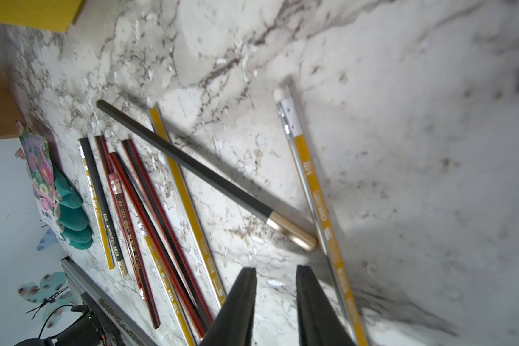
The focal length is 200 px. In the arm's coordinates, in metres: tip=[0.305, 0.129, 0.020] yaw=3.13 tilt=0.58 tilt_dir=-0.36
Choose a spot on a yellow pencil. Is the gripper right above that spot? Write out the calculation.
Yellow pencil: pixel (317, 201)
Where the gripper would land: (286, 260)
Error right in the picture ~ 0.016 m
Error up in the picture ~ 0.037 m
Picture right, in the arm's axes = (cos(yaw), sin(yaw)) = (cos(3.13), sin(3.13)) = (-1.000, 0.012)
Picture up, in the arm's axes = (-sin(yaw), cos(yaw)) = (-0.012, -1.000)
Move = error right * picture right + error up * picture up = 0.016 * (-1.000, 0.012) + 0.037 * (-0.012, -1.000) = (-0.016, -0.037) m
Goal = tip + move = (0.305, 0.129) + (-0.016, -0.037) = (0.289, 0.092) m
Length of the move = sqrt((-0.016)**2 + (-0.037)**2) = 0.040 m
Lined up (within 0.02 m)? 0.040 >= 0.02, so no
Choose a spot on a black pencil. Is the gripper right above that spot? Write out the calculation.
Black pencil: pixel (183, 161)
Where the gripper would land: (286, 260)
Error right in the picture ~ -0.066 m
Error up in the picture ~ 0.044 m
Picture right, in the arm's axes = (cos(yaw), sin(yaw)) = (cos(3.13), sin(3.13)) = (-1.000, 0.012)
Picture up, in the arm's axes = (-sin(yaw), cos(yaw)) = (-0.012, -1.000)
Move = error right * picture right + error up * picture up = -0.066 * (-1.000, 0.012) + 0.044 * (-0.012, -1.000) = (0.065, -0.045) m
Goal = tip + move = (0.305, 0.129) + (0.065, -0.045) = (0.370, 0.084) m
Length of the move = sqrt(0.065**2 + (-0.045)**2) = 0.079 m
Lined up (within 0.02 m)? 0.079 >= 0.02, so no
